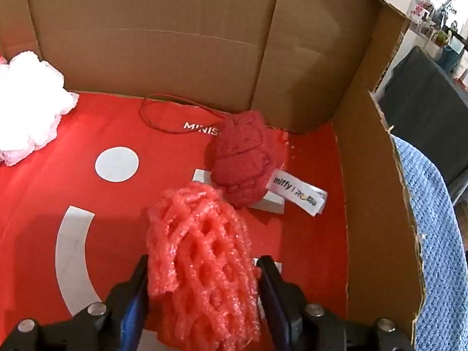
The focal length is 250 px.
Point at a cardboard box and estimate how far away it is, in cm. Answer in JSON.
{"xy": [284, 37], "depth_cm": 13.8}
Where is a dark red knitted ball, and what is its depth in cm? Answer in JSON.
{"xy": [243, 152], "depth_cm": 14.7}
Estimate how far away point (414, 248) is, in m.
0.068
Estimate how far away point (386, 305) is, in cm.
7.4
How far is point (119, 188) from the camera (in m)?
0.160
